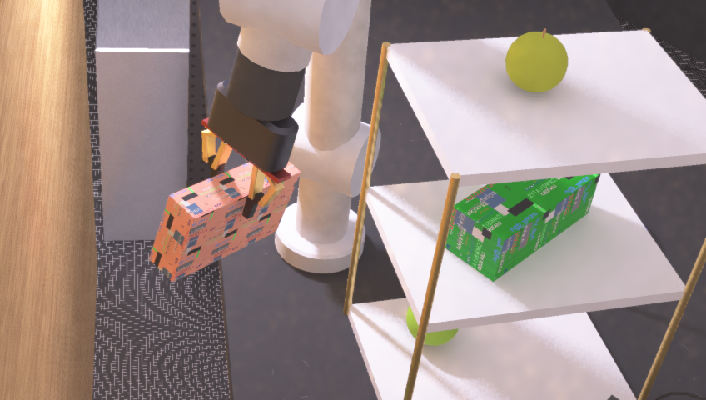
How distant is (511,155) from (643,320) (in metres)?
0.57

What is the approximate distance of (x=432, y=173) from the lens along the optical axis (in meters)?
1.78

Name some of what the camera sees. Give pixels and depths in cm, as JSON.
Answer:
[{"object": "box", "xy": [215, 221], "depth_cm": 118.4}]

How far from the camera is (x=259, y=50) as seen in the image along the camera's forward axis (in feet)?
3.54

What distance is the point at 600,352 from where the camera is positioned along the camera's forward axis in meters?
1.49

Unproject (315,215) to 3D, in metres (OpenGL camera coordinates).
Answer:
(-0.052, -0.021, -1.536)

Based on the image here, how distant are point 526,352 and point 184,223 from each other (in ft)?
1.80

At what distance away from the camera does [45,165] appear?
4.356ft

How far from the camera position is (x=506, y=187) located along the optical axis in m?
1.30

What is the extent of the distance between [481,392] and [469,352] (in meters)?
0.07

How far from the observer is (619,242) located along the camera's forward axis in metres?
1.35

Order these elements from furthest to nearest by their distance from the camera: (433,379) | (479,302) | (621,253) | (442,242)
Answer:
(433,379), (621,253), (479,302), (442,242)

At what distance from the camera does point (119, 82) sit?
7.981 feet

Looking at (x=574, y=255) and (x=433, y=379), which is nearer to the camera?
(x=574, y=255)

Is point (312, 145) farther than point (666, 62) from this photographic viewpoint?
Yes

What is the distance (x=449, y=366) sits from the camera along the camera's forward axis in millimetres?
1444

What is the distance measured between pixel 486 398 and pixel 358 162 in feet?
1.13

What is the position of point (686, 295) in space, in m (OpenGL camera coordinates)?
(0.389, -0.111, -1.295)
